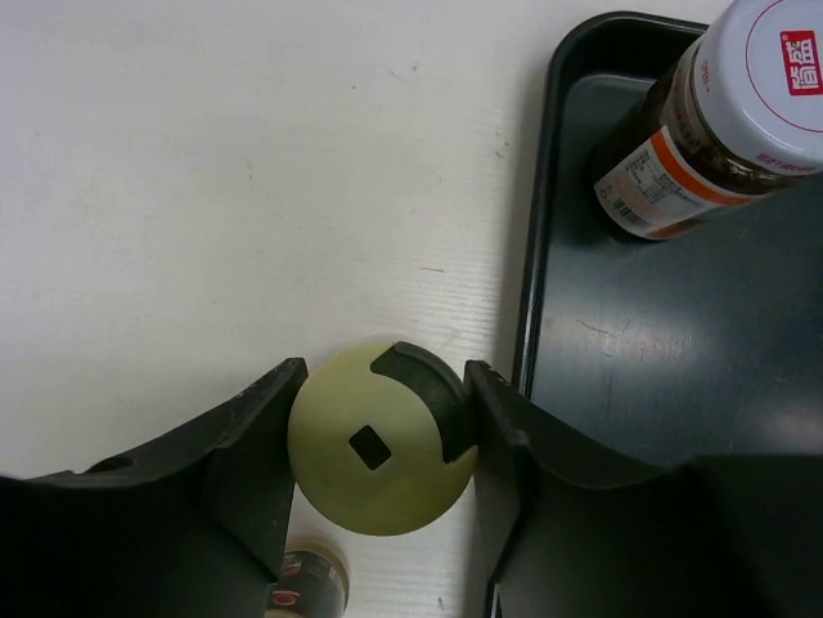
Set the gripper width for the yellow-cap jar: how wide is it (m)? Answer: 0.05
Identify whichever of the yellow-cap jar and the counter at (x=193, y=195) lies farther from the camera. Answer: counter
